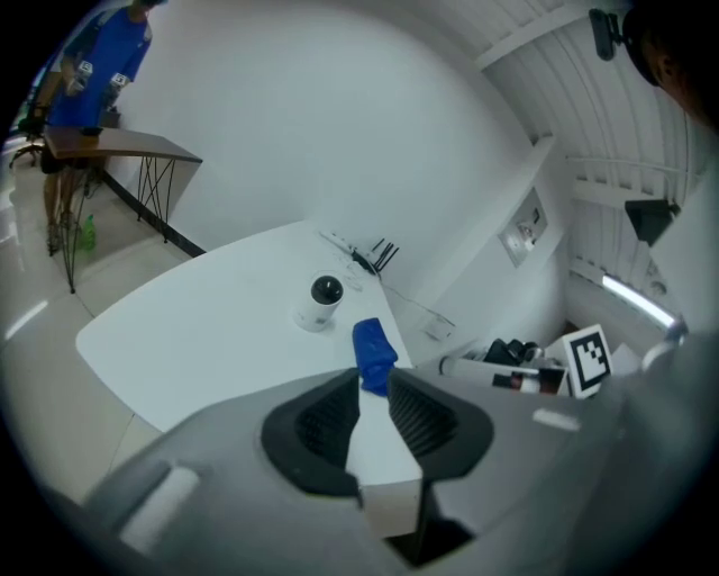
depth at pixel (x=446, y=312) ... 130.8 cm.
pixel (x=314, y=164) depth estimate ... 91.6 cm.
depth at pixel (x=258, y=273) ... 35.3 cm.
